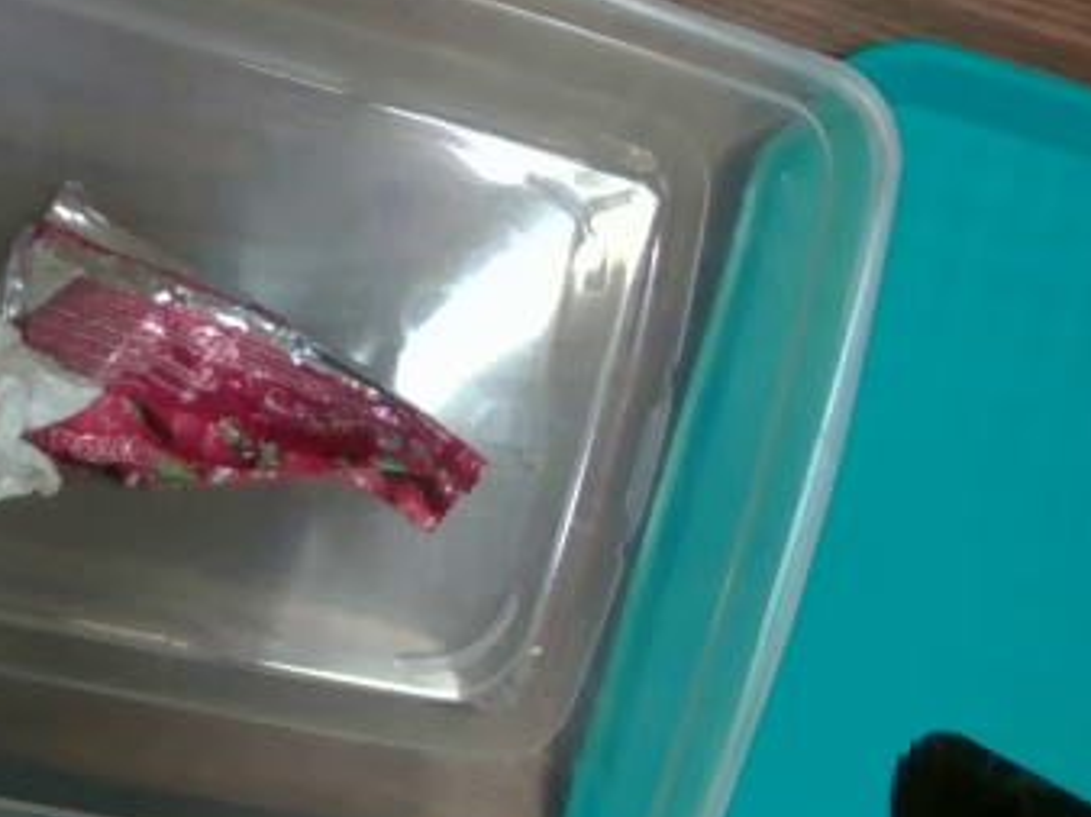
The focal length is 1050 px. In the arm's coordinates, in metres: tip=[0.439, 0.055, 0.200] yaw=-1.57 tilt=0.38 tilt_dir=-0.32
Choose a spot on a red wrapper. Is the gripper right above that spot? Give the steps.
Red wrapper: pixel (234, 405)
Spot straight below the gripper: (307, 474)
Gap right in the picture ≈ -0.018 m
Gap up in the picture ≈ 0.018 m
Picture right, in the arm's axes = (cos(yaw), sin(yaw)) = (cos(-1.57), sin(-1.57)) = (0.001, -1.000)
Picture up, in the arm's axes = (-sin(yaw), cos(yaw)) = (1.000, 0.001)
Move = gap right × picture right + gap up × picture up = -0.018 × (0.001, -1.000) + 0.018 × (1.000, 0.001) = (0.018, 0.018) m
Target = tip + move = (0.439, 0.055) + (0.018, 0.018) = (0.457, 0.073) m
Length of the move = √(0.018² + 0.018²) = 0.025 m
Lined up (within 0.02 m)? 0.025 ≥ 0.02, so no
